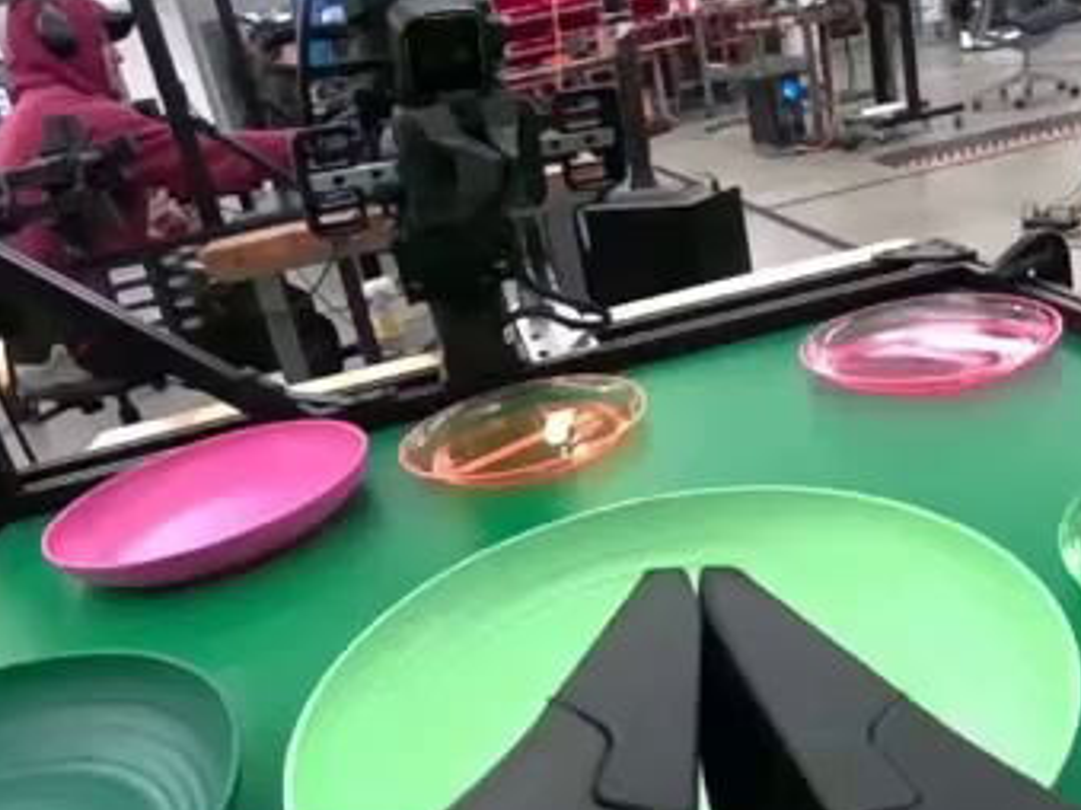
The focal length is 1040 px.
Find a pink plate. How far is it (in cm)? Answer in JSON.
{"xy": [196, 511], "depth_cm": 66.4}
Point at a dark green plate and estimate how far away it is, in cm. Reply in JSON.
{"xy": [68, 747], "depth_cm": 42.7}
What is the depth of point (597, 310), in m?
0.792
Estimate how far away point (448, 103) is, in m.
0.554
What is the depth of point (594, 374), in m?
0.753
